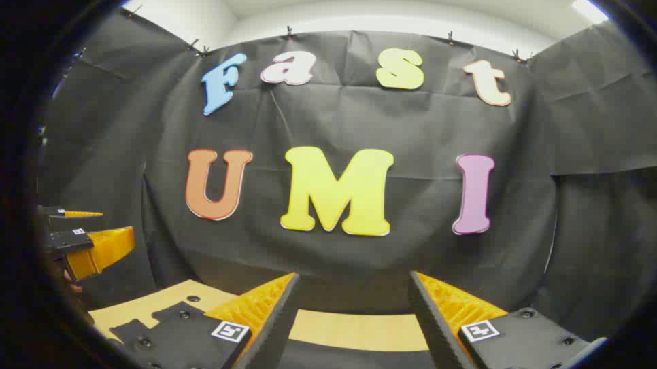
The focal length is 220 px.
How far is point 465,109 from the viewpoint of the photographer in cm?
63.4

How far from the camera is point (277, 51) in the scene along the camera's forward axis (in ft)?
2.443

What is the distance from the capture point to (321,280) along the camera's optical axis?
60.4cm

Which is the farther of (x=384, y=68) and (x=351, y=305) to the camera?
(x=384, y=68)

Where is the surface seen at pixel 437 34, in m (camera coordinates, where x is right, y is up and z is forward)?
(0.496, 0.844, 0.724)

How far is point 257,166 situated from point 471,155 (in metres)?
0.701

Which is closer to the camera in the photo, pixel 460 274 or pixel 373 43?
pixel 460 274

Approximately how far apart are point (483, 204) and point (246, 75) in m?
1.001

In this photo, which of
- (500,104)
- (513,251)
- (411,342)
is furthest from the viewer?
(500,104)

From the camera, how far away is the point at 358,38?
0.710 meters

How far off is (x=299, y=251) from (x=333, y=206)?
185mm

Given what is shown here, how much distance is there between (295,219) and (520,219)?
77.4 cm

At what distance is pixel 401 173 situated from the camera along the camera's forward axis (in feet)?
2.042

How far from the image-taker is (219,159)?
0.684m

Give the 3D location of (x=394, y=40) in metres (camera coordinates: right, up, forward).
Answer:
(0.256, 0.700, 0.709)

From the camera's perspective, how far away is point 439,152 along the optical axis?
2.031 feet

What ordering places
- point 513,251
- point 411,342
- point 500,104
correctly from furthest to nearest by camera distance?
point 500,104, point 513,251, point 411,342

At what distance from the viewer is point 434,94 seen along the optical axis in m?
0.654

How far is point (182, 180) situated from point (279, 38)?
29.99 inches

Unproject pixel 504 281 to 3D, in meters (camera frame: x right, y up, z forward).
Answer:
(0.617, -0.401, 0.521)

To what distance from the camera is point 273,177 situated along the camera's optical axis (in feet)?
2.215

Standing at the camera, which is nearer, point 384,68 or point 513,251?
point 513,251

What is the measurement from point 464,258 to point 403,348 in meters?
0.371
